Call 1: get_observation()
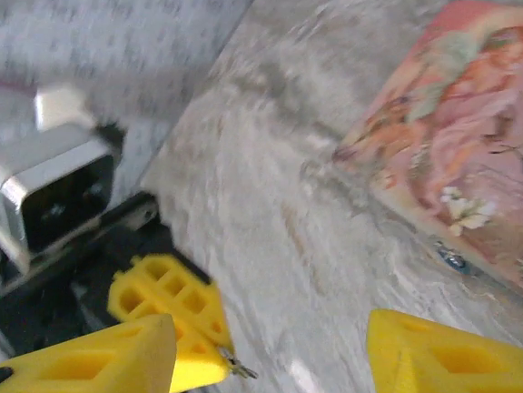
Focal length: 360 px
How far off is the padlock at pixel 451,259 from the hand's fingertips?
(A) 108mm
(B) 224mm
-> B
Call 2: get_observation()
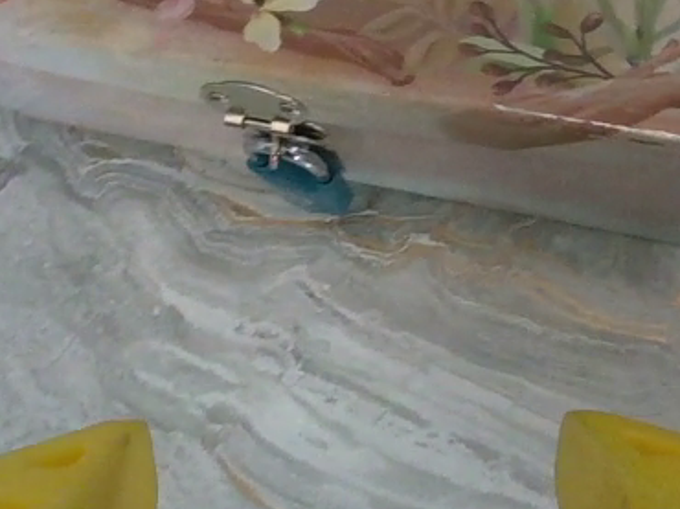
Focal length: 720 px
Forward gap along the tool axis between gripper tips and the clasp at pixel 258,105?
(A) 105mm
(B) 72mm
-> B
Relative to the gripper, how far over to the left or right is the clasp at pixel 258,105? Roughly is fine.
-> Left by 19mm
